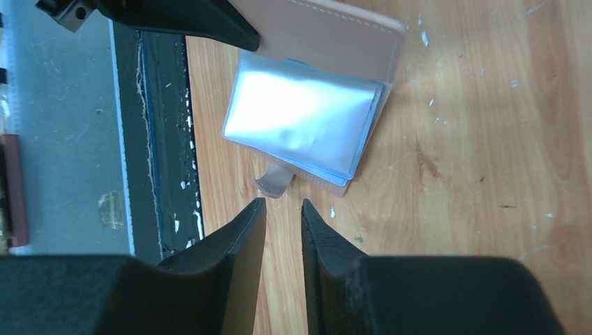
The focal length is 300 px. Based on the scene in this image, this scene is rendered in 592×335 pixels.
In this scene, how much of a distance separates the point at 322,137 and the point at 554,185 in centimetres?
12.1

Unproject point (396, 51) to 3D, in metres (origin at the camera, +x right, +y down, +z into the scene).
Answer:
(0.040, -0.045, 0.117)

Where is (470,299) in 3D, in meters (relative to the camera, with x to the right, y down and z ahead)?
(0.018, 0.014, 0.031)

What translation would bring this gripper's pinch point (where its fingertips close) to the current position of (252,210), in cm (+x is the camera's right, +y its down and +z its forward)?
(-1.1, -0.1, -2.7)

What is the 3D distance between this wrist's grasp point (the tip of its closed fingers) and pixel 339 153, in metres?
0.06

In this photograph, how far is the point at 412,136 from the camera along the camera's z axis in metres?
0.18

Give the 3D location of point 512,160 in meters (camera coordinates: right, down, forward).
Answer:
(0.115, -0.003, 0.157)

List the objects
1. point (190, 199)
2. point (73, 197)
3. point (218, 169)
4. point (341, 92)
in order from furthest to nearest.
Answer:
1. point (73, 197)
2. point (190, 199)
3. point (218, 169)
4. point (341, 92)

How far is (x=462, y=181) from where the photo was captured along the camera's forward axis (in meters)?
0.17

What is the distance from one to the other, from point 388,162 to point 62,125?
48.2 cm

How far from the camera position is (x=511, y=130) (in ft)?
0.51

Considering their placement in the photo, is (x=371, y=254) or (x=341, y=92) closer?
(x=341, y=92)

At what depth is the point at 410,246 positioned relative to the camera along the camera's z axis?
7.32 inches

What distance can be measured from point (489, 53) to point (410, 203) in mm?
94

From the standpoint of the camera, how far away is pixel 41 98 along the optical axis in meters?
0.48

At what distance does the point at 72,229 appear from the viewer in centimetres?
43.7

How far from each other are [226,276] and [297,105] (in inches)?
5.47

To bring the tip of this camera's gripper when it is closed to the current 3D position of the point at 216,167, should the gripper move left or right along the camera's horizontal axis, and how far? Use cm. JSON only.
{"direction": "left", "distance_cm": 6.5}

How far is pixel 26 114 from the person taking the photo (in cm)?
52.2

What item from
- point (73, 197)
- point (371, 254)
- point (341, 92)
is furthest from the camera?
point (73, 197)

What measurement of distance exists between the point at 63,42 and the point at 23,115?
0.637ft

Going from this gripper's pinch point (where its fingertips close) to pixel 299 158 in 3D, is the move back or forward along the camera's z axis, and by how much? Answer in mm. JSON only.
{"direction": "forward", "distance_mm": 46}

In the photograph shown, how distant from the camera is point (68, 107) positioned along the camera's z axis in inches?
17.07

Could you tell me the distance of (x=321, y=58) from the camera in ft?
0.49

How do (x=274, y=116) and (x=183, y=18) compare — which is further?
(x=274, y=116)

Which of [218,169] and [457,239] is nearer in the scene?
[457,239]

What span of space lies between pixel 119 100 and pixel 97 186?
122 millimetres
